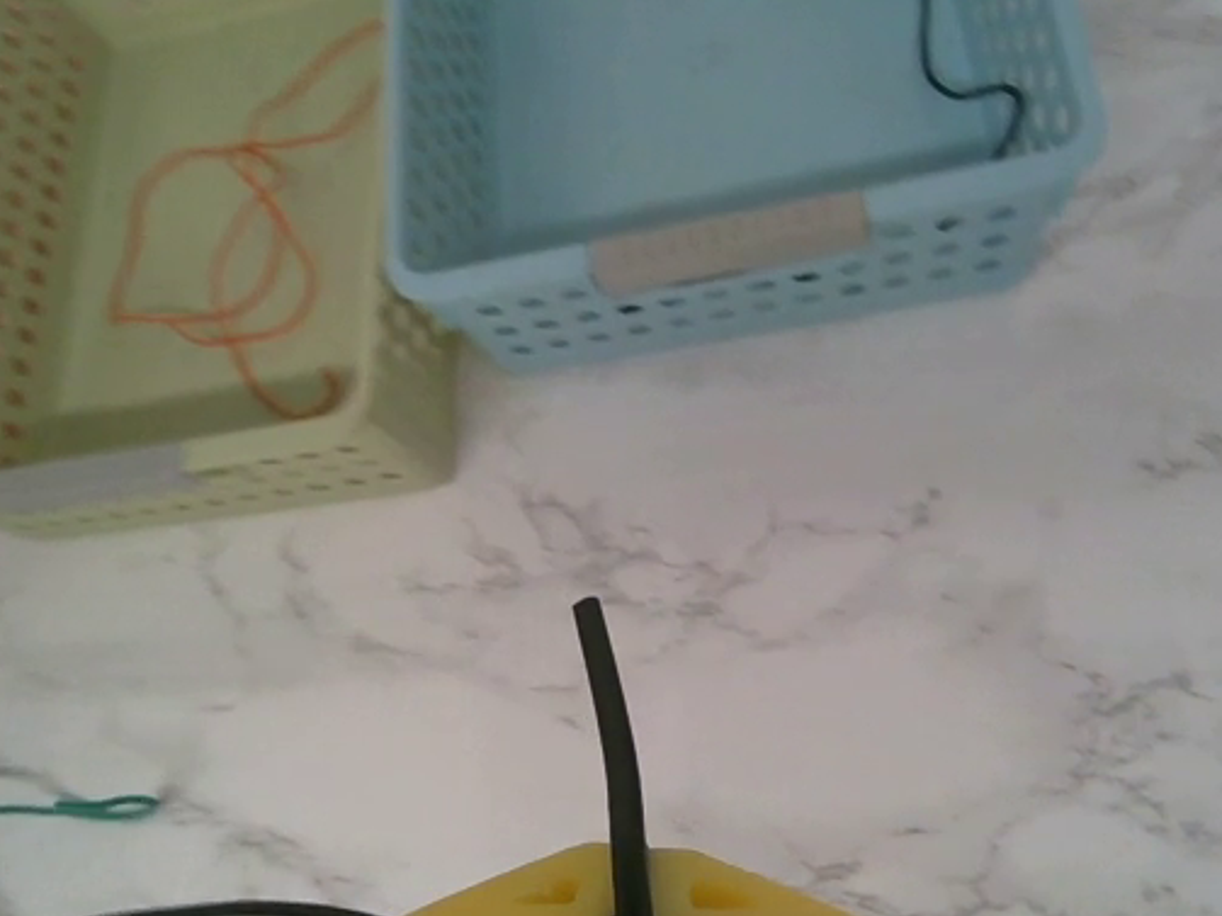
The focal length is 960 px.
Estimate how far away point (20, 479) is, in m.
0.313
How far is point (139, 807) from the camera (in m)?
0.361
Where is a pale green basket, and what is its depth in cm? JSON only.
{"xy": [25, 414], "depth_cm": 40.8}
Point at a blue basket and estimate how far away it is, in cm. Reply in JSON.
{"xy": [662, 144], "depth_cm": 38.4}
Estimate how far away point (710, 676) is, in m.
0.321
